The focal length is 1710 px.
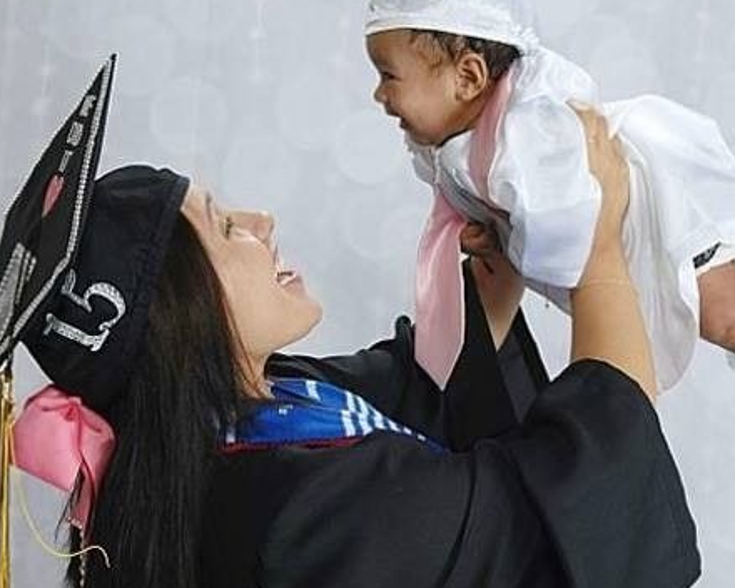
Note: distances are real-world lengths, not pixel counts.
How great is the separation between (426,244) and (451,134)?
0.10 m

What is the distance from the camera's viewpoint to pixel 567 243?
49.4 inches

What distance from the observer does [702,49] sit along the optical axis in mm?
1910

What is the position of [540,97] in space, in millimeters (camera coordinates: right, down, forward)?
(131, -149, 1296)

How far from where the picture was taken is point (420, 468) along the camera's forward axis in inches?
44.5

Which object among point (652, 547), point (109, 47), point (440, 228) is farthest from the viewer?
point (109, 47)

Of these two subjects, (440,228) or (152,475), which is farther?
(440,228)

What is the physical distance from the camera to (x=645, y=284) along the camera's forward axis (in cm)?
136

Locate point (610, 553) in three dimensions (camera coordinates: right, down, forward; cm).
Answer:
(16, 17, 112)

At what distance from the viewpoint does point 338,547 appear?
110 cm

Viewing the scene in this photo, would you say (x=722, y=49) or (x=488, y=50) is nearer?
(x=488, y=50)

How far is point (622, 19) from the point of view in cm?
189

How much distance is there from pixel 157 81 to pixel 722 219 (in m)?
0.67

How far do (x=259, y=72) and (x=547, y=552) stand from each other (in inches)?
32.2

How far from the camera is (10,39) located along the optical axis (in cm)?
174

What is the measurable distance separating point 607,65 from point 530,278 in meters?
0.65

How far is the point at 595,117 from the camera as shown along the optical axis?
4.30 feet

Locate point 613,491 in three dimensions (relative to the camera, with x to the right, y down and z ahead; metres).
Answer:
(0.16, 0.13, 1.12)

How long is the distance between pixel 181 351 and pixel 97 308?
7 centimetres

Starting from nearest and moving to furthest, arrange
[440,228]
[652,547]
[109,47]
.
[652,547] < [440,228] < [109,47]

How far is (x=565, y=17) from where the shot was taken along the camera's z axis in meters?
1.88

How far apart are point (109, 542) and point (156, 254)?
20 centimetres
